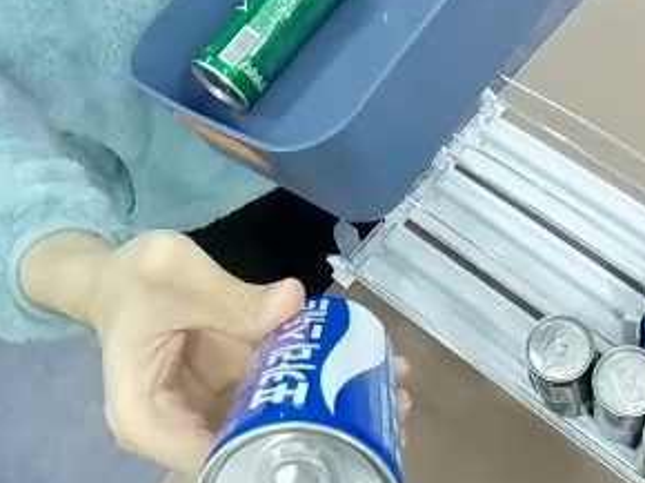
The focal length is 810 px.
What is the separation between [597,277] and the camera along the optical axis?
2.250ft

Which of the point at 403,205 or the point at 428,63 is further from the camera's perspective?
the point at 403,205

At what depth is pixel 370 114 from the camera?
423 mm

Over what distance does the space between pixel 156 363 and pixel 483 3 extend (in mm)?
283

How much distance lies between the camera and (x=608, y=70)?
0.777m

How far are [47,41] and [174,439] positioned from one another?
36.4 cm

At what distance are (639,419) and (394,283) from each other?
0.283m

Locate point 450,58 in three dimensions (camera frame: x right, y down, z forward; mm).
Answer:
(72, -107, 453)

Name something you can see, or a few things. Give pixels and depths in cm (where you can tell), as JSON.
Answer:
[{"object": "dispenser", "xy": [459, 217], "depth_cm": 75.5}, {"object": "blue can", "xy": [303, 466]}]

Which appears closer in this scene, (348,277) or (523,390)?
(523,390)

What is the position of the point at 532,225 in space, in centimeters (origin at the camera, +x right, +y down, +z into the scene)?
(19.5, -1.7, 72.8)

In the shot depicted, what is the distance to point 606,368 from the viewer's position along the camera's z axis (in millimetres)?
533

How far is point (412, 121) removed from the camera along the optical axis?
456mm

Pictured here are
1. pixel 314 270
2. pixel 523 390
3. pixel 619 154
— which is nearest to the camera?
pixel 523 390

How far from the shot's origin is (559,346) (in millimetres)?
552

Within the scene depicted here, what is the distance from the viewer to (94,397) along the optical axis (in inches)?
72.29

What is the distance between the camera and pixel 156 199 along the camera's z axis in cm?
70.6

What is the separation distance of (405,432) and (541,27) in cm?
152.4
